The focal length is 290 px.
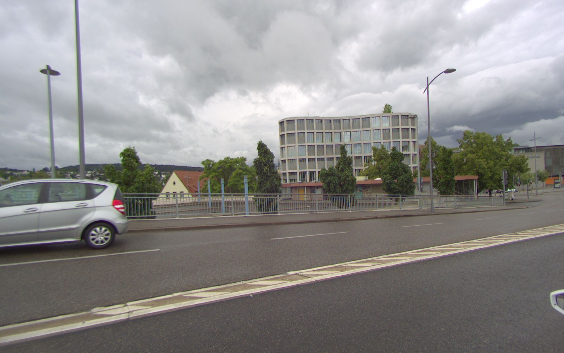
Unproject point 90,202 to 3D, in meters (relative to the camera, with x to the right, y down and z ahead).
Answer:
(-4.46, 0.52, 6.65)

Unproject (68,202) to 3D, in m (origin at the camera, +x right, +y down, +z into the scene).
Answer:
(-4.84, 0.52, 6.48)

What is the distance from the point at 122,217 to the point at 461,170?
5433 cm

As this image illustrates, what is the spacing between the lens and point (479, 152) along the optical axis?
46.8m

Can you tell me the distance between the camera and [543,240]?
24.6ft

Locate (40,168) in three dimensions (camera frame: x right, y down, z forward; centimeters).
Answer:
(-4349, -166, 5169)

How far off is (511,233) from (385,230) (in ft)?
11.6

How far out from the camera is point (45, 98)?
36.7 feet

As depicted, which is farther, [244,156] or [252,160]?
[244,156]

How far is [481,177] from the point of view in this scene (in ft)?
152

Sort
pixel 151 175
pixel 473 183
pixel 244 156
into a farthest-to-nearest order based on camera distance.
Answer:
pixel 244 156, pixel 473 183, pixel 151 175

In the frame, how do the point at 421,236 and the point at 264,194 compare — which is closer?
the point at 421,236

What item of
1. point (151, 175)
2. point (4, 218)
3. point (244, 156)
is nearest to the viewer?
point (4, 218)

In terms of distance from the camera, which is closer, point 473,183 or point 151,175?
point 151,175

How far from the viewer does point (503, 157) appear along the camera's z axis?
51762mm

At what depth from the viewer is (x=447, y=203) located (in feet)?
77.7

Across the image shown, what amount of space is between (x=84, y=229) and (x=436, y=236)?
9088 millimetres

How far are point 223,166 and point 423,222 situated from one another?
46829 millimetres

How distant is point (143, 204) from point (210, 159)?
51374 mm

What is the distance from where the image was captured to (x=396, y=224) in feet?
37.1

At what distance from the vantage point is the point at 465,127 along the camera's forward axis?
1958 inches

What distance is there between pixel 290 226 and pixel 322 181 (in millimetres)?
8499

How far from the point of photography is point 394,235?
8.61m
